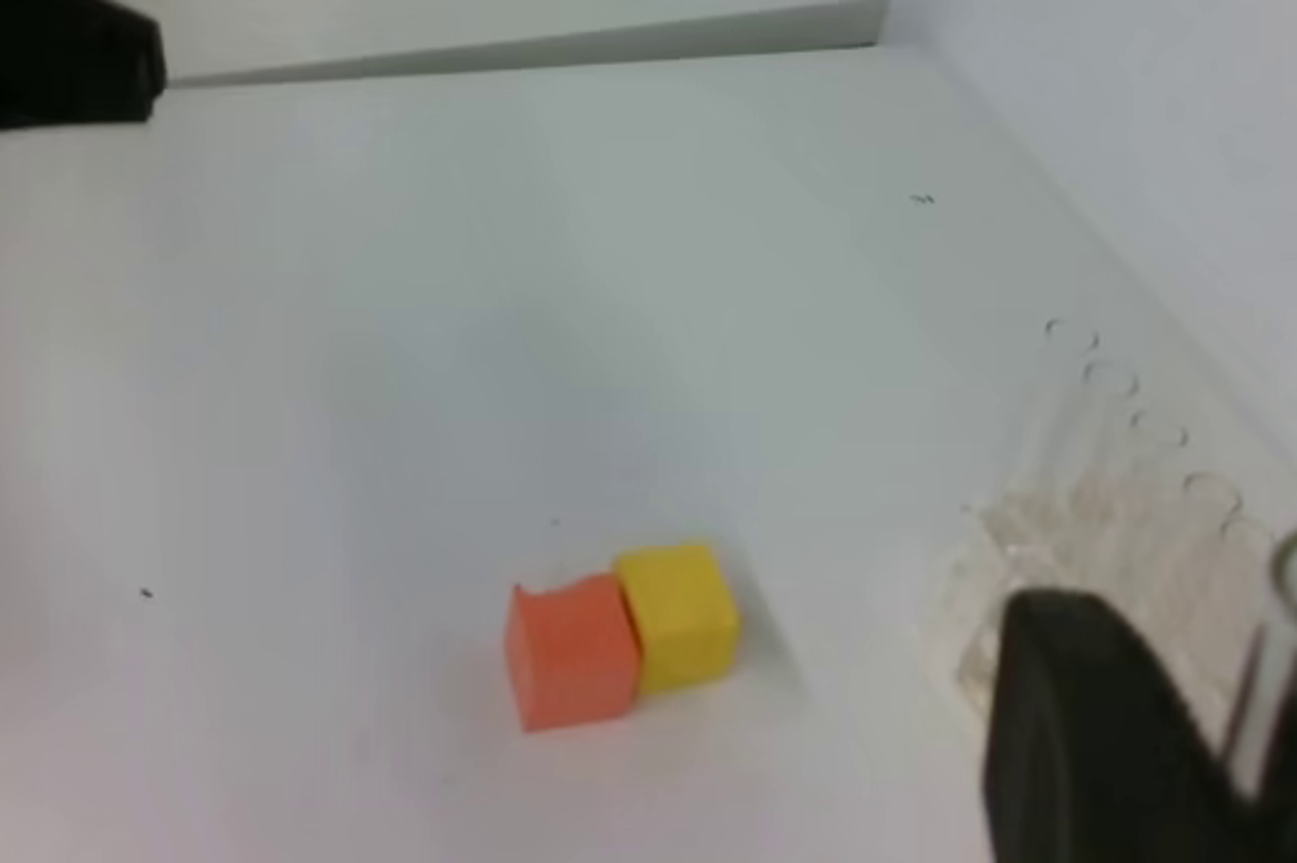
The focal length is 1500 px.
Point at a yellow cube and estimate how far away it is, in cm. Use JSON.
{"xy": [680, 601], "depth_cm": 54.2}
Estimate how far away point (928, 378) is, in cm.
71.0
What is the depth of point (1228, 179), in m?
0.70
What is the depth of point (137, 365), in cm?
63.4
